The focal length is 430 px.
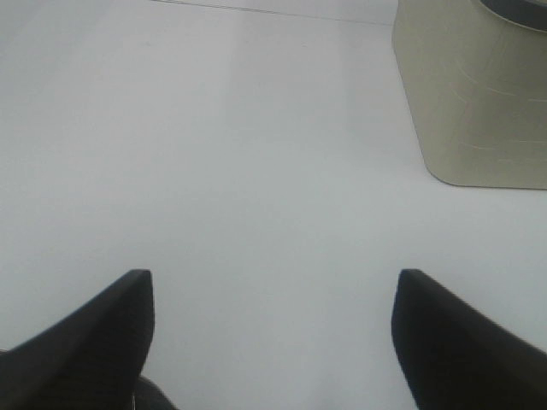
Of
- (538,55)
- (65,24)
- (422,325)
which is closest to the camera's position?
(422,325)

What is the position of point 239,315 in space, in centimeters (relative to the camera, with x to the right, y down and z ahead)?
(-2.5, 9.3, 31.9)

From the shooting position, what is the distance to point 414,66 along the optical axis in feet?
1.506

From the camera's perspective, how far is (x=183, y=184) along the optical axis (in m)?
0.405

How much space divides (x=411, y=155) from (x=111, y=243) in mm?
298

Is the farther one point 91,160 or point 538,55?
point 91,160

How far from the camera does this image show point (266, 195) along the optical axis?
398mm

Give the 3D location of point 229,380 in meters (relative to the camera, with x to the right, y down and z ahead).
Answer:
(-0.030, 0.127, 0.288)

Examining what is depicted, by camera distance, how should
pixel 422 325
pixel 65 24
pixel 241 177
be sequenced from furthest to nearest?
pixel 65 24 > pixel 241 177 > pixel 422 325

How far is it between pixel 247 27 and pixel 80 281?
1.383 ft

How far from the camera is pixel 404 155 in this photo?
1.434 feet

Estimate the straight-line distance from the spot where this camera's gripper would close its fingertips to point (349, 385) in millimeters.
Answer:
200

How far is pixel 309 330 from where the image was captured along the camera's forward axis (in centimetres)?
31.2

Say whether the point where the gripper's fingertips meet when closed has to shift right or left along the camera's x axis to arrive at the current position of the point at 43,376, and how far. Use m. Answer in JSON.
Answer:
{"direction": "left", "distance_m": 0.037}

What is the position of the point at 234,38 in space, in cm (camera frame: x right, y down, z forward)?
(-5.4, -20.9, 58.9)

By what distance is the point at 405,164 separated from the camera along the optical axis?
1.407 feet

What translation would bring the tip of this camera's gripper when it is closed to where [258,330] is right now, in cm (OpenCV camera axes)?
(-1.1, 7.0, 19.1)

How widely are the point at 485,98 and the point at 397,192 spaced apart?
11.5 centimetres

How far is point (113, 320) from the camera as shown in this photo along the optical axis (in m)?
0.092

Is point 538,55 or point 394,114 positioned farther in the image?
point 394,114

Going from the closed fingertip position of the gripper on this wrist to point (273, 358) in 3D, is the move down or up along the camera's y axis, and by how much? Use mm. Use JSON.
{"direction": "down", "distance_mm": 85}

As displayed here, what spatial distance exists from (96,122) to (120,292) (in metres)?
0.407

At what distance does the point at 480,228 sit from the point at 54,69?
0.507 m

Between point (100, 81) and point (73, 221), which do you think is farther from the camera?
point (100, 81)

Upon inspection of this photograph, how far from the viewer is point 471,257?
14.04 inches

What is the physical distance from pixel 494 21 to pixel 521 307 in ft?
0.685

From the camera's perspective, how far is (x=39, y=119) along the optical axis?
1.524 feet
